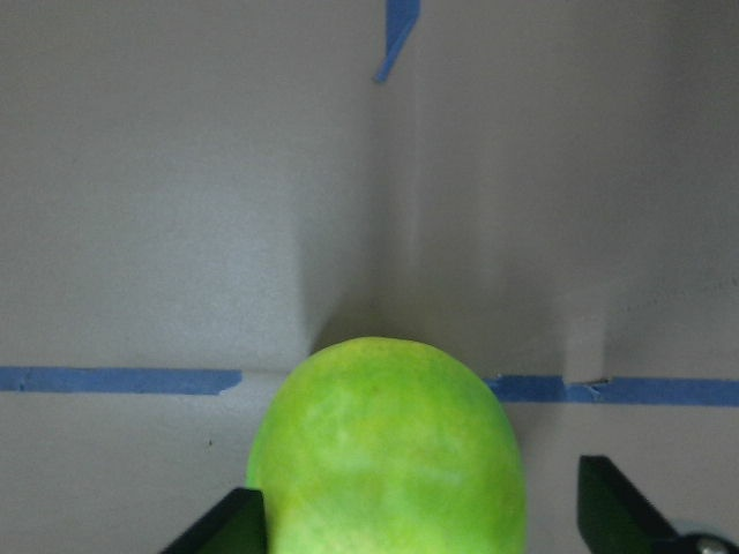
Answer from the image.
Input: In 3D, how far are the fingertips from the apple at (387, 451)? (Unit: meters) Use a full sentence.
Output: The apple at (387, 451) sits 0.041 meters from the gripper's fingertips.
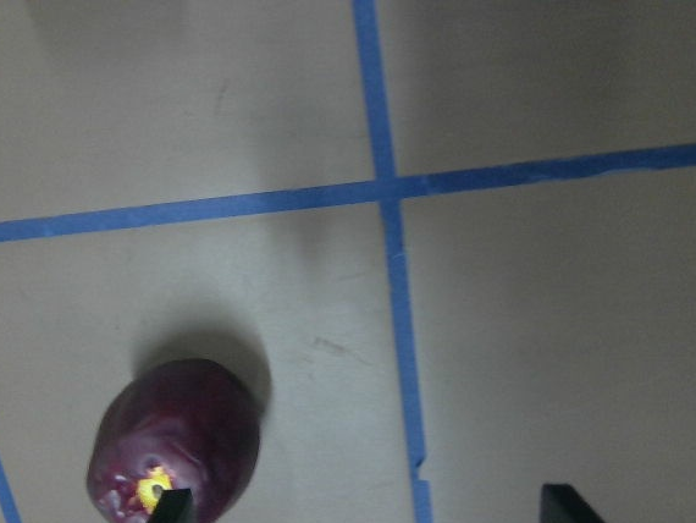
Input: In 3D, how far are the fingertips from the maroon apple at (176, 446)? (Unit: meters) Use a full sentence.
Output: The maroon apple at (176, 446) sits 0.106 meters from the gripper's fingertips.
